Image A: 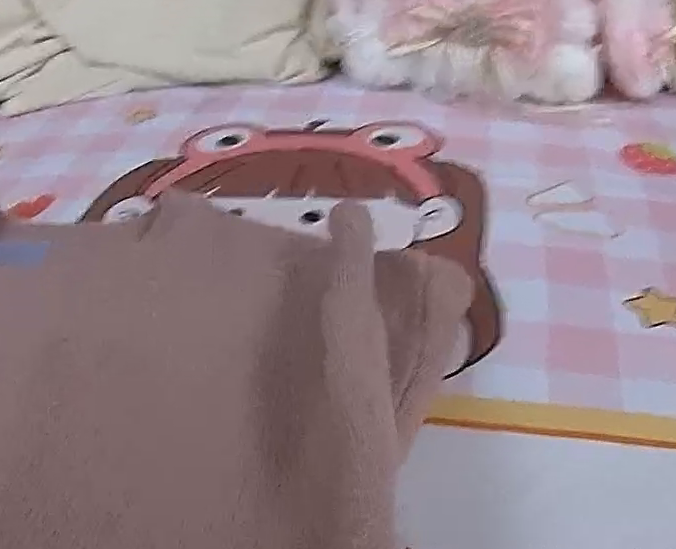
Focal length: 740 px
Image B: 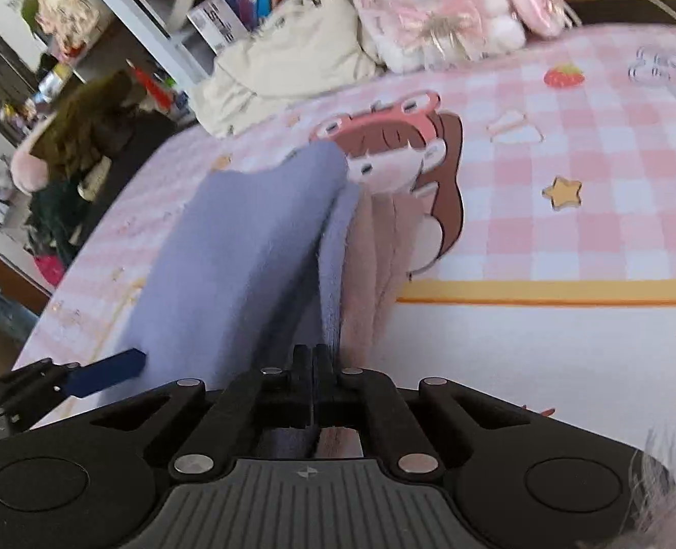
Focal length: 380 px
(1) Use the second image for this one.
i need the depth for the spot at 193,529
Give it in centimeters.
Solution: 4.0
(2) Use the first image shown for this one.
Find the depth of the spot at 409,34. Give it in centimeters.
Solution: 43.8
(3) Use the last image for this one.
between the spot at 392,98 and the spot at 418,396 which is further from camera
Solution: spot at 392,98
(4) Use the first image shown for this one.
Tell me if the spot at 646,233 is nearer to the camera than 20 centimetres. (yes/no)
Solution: no
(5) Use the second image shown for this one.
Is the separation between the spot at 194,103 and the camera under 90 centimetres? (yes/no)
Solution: yes
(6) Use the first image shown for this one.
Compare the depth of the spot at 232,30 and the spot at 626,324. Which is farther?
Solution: spot at 232,30
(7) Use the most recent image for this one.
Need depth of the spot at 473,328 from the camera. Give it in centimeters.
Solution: 17.9
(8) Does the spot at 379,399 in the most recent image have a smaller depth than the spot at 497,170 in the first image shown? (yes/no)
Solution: yes
